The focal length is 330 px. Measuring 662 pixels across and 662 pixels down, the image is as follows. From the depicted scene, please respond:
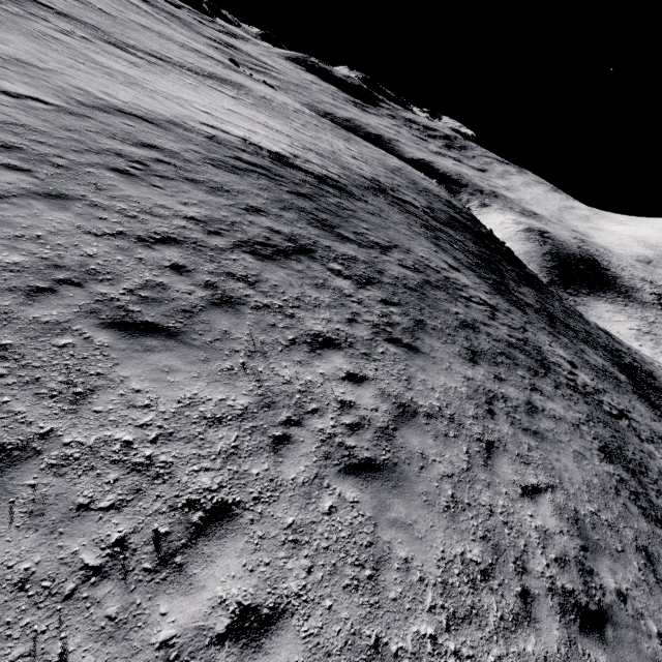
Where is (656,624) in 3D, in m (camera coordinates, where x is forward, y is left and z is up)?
(5.64, -5.54, -5.00)

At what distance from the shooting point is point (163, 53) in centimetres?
2766

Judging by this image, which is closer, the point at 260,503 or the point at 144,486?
the point at 144,486

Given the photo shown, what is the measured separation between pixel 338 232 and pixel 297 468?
10116 millimetres

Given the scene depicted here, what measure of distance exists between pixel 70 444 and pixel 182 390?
1.37 metres

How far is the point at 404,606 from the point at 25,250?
7.41 m

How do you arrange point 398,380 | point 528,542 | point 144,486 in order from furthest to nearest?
point 398,380
point 528,542
point 144,486

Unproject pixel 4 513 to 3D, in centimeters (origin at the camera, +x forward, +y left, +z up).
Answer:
(294, 290, -162)

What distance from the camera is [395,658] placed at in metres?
3.42

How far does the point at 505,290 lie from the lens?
21.8 metres

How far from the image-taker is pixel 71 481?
3.33 m

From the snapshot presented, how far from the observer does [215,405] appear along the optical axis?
15.5 feet

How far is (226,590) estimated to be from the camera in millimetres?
3209

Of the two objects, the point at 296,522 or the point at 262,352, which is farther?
the point at 262,352

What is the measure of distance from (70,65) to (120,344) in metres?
16.5

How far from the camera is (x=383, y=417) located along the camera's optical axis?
6090 millimetres

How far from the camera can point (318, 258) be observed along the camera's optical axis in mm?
10125

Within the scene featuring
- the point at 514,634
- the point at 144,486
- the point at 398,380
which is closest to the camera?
the point at 144,486

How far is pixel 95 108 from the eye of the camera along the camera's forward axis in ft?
37.2

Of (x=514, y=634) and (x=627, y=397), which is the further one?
(x=627, y=397)

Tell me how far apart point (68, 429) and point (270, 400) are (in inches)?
98.3

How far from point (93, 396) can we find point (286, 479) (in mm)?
2603

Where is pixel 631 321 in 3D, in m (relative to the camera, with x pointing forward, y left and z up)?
(73.81, -67.01, 2.19)
